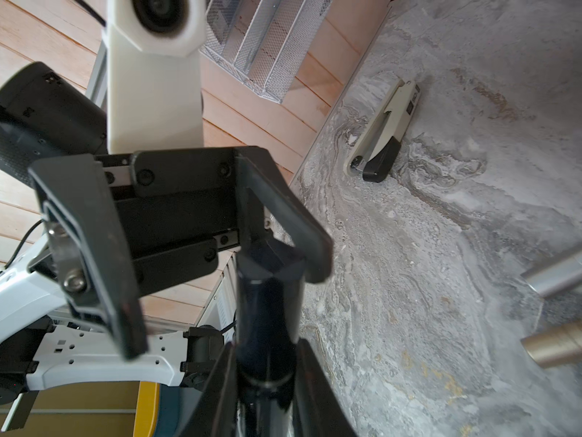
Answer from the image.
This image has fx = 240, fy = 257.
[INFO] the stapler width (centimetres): 6
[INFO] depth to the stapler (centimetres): 37
